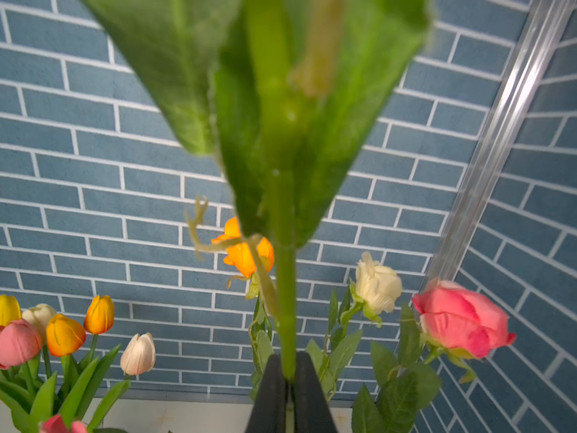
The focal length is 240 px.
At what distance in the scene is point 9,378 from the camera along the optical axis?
0.875ft

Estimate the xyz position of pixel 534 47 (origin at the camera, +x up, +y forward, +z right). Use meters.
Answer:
(0.223, 0.359, 0.348)

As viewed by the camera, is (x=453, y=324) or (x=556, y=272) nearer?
(x=453, y=324)

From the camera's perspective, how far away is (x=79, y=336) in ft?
0.925

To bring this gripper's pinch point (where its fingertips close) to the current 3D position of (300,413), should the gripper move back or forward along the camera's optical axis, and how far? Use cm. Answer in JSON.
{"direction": "back", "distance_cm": 2.9}

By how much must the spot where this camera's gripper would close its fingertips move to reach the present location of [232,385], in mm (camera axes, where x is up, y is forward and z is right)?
(-317, 464, -130)

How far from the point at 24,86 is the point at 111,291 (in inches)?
12.80

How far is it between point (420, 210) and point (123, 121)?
0.507 metres

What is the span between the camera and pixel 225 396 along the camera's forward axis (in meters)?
0.556

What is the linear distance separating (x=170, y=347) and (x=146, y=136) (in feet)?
1.315

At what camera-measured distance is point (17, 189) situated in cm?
38.2

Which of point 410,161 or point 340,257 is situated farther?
point 340,257

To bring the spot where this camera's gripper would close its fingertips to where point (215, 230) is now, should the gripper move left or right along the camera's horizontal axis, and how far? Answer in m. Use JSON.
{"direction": "left", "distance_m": 0.129}

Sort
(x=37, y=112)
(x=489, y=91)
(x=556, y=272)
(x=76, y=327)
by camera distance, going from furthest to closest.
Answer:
1. (x=489, y=91)
2. (x=37, y=112)
3. (x=556, y=272)
4. (x=76, y=327)

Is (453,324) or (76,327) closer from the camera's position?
(453,324)

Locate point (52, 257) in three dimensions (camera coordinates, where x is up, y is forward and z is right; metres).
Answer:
(-0.069, 0.424, -0.424)

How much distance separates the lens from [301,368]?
82 mm

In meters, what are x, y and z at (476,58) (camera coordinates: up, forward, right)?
(0.219, 0.377, 0.281)

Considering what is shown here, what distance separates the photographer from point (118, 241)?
0.422m

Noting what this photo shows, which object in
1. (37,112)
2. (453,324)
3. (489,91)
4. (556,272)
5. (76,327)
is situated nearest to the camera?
(453,324)

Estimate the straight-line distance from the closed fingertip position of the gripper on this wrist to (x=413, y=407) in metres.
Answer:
0.192

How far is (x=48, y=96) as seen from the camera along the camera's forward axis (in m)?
0.342

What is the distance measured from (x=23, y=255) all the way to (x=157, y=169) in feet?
0.964

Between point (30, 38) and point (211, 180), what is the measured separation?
279mm

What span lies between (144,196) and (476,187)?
1.827ft

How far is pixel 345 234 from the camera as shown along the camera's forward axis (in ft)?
1.456

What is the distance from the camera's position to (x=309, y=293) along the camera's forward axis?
481 mm
